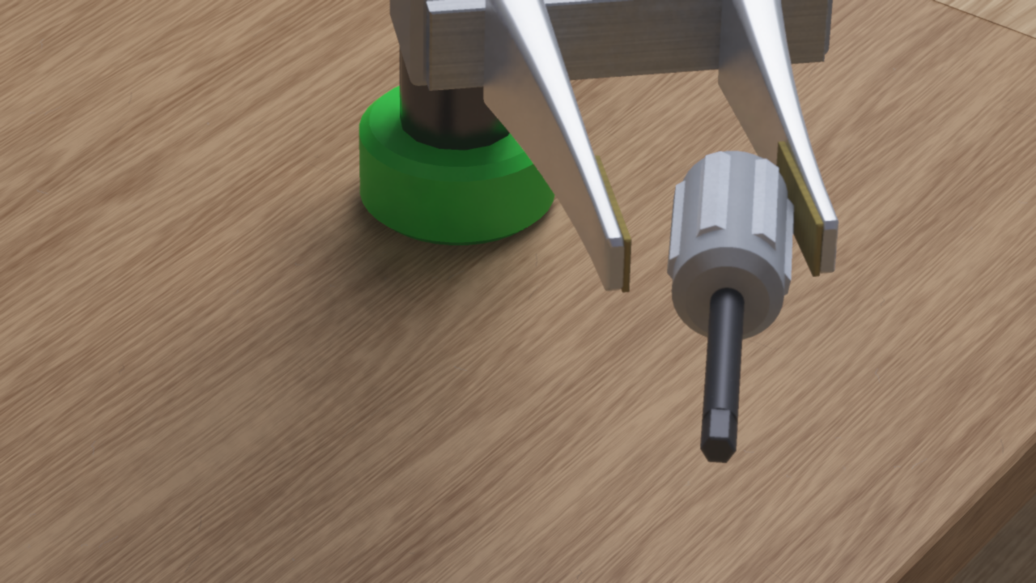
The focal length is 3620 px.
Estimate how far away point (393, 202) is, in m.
1.359
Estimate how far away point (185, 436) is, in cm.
126.3
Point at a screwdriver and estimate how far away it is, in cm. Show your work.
Location: (728, 273)
Edge pixels: (674, 305), (781, 308)
Span in the image = sqrt((781 - 674)^2 + (308 - 305)^2) = 107 px
Actual span ≈ 2.3 cm
Distance = focal length * actual span / span in the image = 3620 * 2.3 / 107 = 77.8 cm
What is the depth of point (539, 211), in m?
1.372
